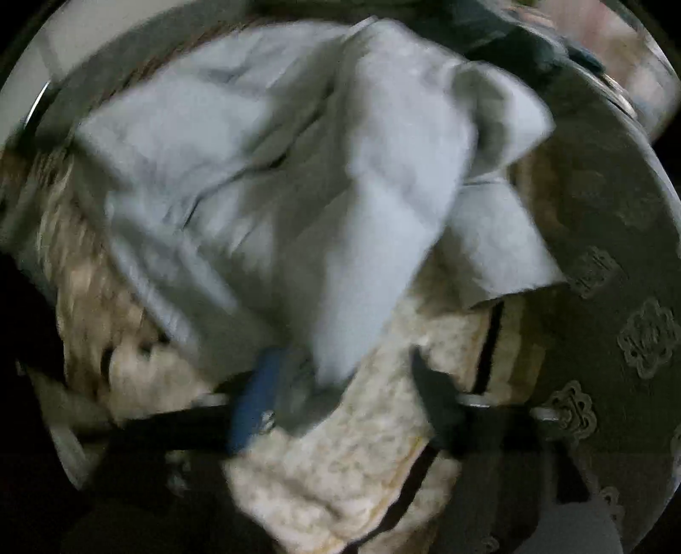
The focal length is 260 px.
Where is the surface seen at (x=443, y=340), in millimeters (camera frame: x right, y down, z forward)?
(90, 53, 215)

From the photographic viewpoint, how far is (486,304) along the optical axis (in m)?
0.229

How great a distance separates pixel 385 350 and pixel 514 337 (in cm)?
13.5

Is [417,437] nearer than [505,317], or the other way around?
[417,437]

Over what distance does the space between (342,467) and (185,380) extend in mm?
141

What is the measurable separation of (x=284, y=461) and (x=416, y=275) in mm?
202

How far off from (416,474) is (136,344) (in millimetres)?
262

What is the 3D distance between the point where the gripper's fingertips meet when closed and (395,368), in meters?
0.092

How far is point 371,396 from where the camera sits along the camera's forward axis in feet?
0.631

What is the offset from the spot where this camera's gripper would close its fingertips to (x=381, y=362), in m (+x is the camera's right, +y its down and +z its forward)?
(0.031, 0.030, 0.076)

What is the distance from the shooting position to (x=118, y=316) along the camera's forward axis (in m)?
0.172

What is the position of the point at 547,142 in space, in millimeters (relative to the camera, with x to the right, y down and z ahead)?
(417, -281, 350)

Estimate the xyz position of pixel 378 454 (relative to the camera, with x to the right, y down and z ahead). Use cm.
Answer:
(2.9, 13.9, 17.5)

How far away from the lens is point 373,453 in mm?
175

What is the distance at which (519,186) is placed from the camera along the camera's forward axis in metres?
0.300

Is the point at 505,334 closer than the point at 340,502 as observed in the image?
No

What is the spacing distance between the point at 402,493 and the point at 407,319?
157 millimetres

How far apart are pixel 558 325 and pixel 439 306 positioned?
146 millimetres

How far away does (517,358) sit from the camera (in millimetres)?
203

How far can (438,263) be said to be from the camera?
247 mm

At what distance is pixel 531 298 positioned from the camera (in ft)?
0.761

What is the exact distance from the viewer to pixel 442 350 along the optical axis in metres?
0.211

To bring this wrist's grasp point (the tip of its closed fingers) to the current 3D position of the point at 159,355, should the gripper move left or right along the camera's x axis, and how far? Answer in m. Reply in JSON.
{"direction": "left", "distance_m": 0.150}

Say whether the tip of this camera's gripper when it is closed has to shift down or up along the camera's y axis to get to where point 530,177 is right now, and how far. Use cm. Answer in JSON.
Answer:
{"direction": "up", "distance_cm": 19.8}
